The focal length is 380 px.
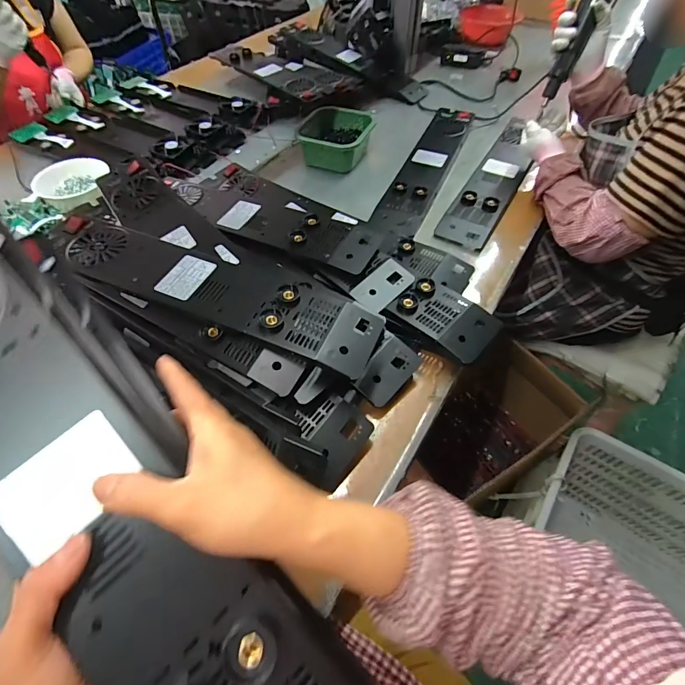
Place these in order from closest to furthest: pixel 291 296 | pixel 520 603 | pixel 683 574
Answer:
pixel 520 603
pixel 291 296
pixel 683 574

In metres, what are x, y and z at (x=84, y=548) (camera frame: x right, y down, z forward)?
(-0.144, 0.115, 0.212)

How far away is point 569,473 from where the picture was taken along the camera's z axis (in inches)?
41.16

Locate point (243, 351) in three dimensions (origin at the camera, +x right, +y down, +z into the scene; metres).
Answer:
(-0.122, 0.011, 0.467)

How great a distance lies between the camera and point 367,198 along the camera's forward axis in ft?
2.70

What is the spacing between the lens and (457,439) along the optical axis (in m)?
1.09

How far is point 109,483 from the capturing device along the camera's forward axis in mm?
218

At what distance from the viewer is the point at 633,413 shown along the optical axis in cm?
127.2

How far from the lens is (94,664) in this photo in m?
0.20

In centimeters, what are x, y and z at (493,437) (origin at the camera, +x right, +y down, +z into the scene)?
(43.7, 27.6, 110.0)

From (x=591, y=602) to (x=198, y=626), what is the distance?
0.24 meters

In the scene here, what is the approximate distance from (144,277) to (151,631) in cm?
41.5

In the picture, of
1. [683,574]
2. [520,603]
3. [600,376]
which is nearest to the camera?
[520,603]

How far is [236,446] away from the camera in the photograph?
23.5 cm

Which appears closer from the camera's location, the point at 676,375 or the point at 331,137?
the point at 331,137

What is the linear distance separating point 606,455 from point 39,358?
1.09 meters

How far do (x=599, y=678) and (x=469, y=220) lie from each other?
2.327 feet

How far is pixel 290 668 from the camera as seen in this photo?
8.55 inches

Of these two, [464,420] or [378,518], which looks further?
[464,420]

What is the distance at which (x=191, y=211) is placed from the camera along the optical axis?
0.62 m

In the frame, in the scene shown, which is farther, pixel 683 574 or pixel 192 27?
pixel 192 27

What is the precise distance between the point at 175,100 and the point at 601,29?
106.0cm

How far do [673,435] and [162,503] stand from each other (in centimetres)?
154.8
